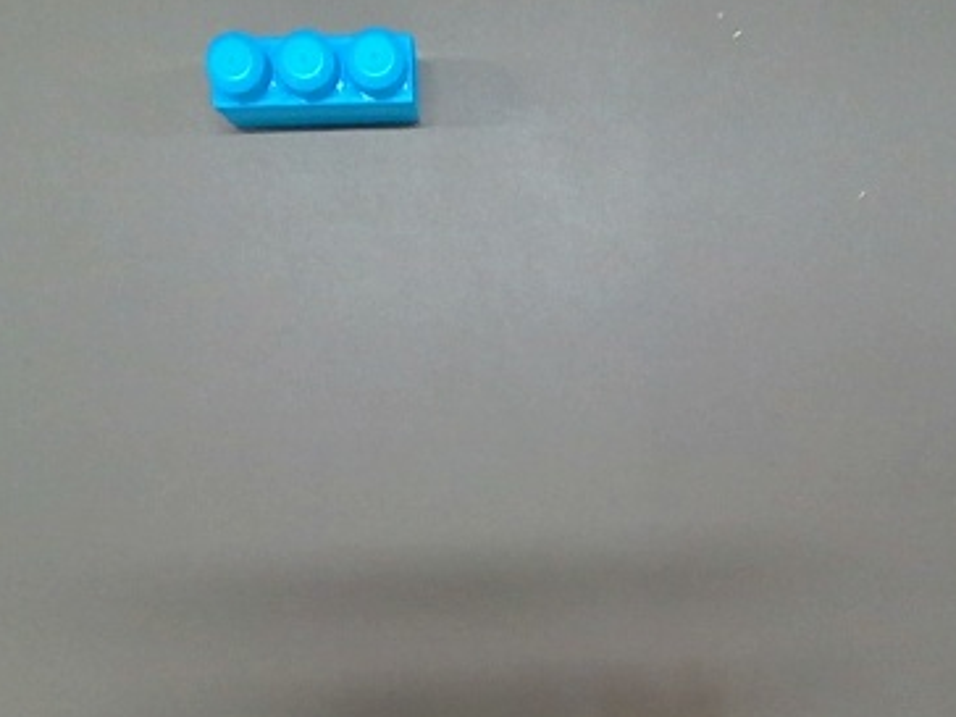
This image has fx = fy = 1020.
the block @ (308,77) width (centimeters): 5
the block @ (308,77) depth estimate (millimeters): 464
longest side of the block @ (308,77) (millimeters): 94
